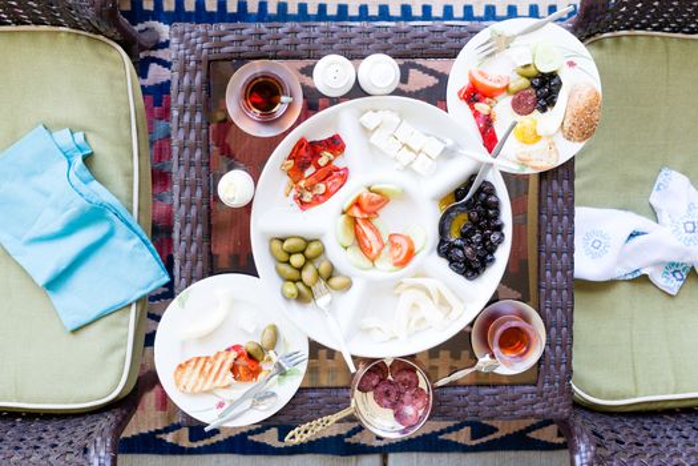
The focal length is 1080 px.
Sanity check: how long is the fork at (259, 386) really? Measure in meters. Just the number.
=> 0.17
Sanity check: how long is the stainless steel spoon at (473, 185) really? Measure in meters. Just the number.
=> 0.18
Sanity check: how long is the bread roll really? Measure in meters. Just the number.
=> 0.08
